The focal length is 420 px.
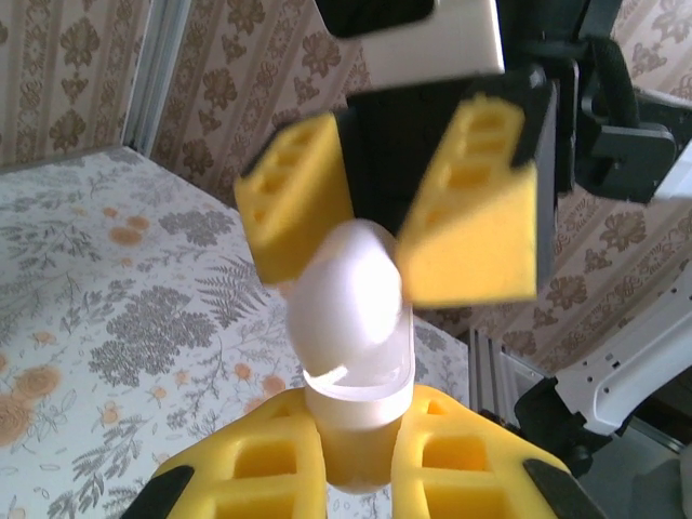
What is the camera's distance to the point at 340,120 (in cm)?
15.0

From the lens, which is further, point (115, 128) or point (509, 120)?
point (115, 128)

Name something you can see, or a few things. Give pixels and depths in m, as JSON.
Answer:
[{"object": "white case", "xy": [351, 314], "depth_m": 0.071}]

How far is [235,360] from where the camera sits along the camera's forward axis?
0.479 m

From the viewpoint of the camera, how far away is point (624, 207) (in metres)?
0.657

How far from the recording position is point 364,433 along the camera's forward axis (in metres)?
0.074

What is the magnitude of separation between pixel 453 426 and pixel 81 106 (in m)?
0.777

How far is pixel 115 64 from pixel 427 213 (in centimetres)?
76.2

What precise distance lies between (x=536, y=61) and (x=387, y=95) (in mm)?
87

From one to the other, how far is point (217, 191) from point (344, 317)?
801 millimetres

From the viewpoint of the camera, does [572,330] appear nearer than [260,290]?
No

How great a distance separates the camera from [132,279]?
1.650 ft

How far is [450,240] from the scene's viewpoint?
0.092 m

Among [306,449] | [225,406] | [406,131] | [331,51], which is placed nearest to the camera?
[306,449]

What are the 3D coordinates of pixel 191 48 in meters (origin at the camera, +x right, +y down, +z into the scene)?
(-0.272, -0.365, 0.720)

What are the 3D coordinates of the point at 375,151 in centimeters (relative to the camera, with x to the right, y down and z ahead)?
(1.0, -4.3, 16.8)

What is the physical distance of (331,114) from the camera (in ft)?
0.487

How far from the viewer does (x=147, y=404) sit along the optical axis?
0.389m
